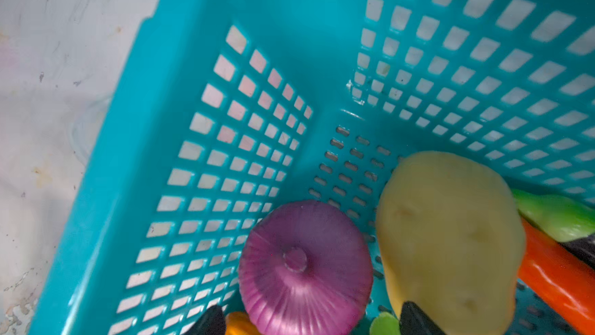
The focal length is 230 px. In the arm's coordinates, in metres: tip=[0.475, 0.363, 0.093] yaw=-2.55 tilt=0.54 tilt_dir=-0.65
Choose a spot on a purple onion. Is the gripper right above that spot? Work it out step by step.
Purple onion: at (306, 270)
Spot straight below the gripper: (311, 300)
Error right in the image ≈ -0.002 m
Error up in the image ≈ 0.012 m
Image right, in the arm's axes = (cos(yaw), sin(yaw)) = (cos(-2.55), sin(-2.55)) = (-0.830, -0.558)
Image up, in the arm's axes = (-sin(yaw), cos(yaw)) = (0.558, -0.830)
Move = error right · image right + error up · image up = -0.002 · (-0.830, -0.558) + 0.012 · (0.558, -0.830) = (0.008, -0.009) m
Target = tip + move = (0.475, 0.363) + (0.008, -0.009) = (0.483, 0.354) m
Distance to move = √(0.008² + (-0.009)²) = 0.012 m
Lined up (within 0.02 m)? 0.012 < 0.02, so yes
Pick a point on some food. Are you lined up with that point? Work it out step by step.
Food: at (451, 239)
Spot straight below the gripper: (311, 300)
Error right in the image ≈ 0.060 m
Error up in the image ≈ 0.028 m
Image right, in the arm's axes = (cos(yaw), sin(yaw)) = (cos(-2.55), sin(-2.55)) = (-0.830, -0.558)
Image up, in the arm's axes = (-sin(yaw), cos(yaw)) = (0.558, -0.830)
Move = error right · image right + error up · image up = 0.060 · (-0.830, -0.558) + 0.028 · (0.558, -0.830) = (-0.034, -0.057) m
Target = tip + move = (0.475, 0.363) + (-0.034, -0.057) = (0.441, 0.306) m
Distance to move = √((-0.034)² + (-0.057)²) = 0.066 m
Lined up (within 0.02 m)? 0.066 ≥ 0.02, so no
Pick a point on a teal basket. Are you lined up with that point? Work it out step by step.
Teal basket: at (293, 78)
Spot straight below the gripper: (311, 300)
Error right in the image ≈ -0.011 m
Error up in the image ≈ 0.102 m
Image right, in the arm's axes = (cos(yaw), sin(yaw)) = (cos(-2.55), sin(-2.55)) = (-0.830, -0.558)
Image up, in the arm's axes = (-sin(yaw), cos(yaw)) = (0.558, -0.830)
Move = error right · image right + error up · image up = -0.011 · (-0.830, -0.558) + 0.102 · (0.558, -0.830) = (0.066, -0.079) m
Target = tip + move = (0.475, 0.363) + (0.066, -0.079) = (0.541, 0.284) m
Distance to move = √(0.066² + (-0.079)²) = 0.103 m
Lined up (within 0.02 m)? 0.103 ≥ 0.02, so no
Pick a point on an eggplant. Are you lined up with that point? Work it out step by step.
Eggplant: at (576, 220)
Spot straight below the gripper: (311, 300)
Error right in the image ≈ 0.133 m
Error up in the image ≈ 0.033 m
Image right, in the arm's axes = (cos(yaw), sin(yaw)) = (cos(-2.55), sin(-2.55)) = (-0.830, -0.558)
Image up, in the arm's axes = (-sin(yaw), cos(yaw)) = (0.558, -0.830)
Move = error right · image right + error up · image up = 0.133 · (-0.830, -0.558) + 0.033 · (0.558, -0.830) = (-0.092, -0.102) m
Target = tip + move = (0.475, 0.363) + (-0.092, -0.102) = (0.383, 0.261) m
Distance to move = √((-0.092)² + (-0.102)²) = 0.137 m
Lined up (within 0.02 m)? 0.137 ≥ 0.02, so no
